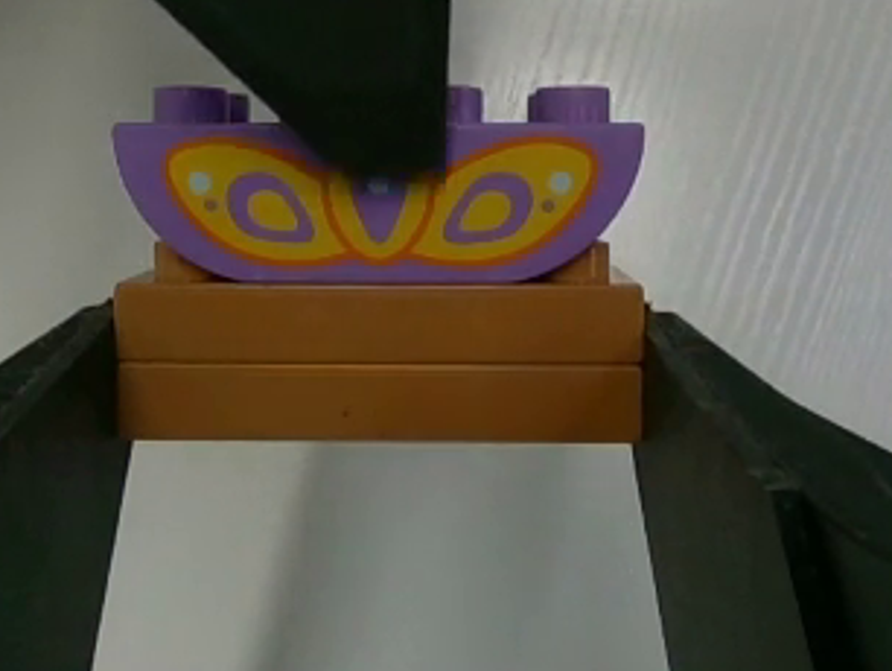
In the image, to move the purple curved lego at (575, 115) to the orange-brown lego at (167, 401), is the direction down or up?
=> down
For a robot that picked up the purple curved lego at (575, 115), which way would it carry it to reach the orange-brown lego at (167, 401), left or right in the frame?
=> left
